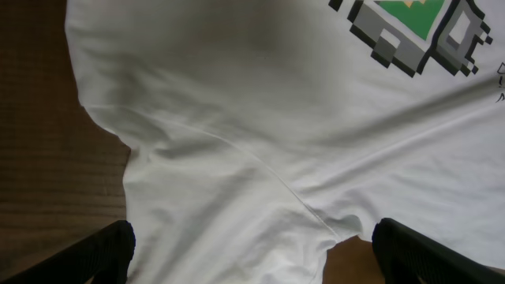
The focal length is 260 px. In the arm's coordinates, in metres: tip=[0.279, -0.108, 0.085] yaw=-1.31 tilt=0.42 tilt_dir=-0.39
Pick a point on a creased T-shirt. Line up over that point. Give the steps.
Creased T-shirt: at (304, 113)
Going straight down, the gripper lands at: (219, 172)
Offset right in the image ~ 0.063 m
Offset up in the image ~ 0.043 m
Image right, in the arm's axes = (cos(yaw), sin(yaw)) = (cos(-1.31), sin(-1.31)) = (0.258, -0.966)
Image up, in the arm's axes = (-sin(yaw), cos(yaw)) = (0.966, 0.258)
Move = offset right * image right + offset up * image up = 0.063 * (0.258, -0.966) + 0.043 * (0.966, 0.258) = (0.058, -0.050) m
New position = tip + move = (0.279, -0.108) + (0.058, -0.050) = (0.337, -0.158) m
Distance to move = sqrt(0.058**2 + (-0.050)**2) = 0.077 m
Already lined up (within 0.02 m)? 0.077 >= 0.02, so no
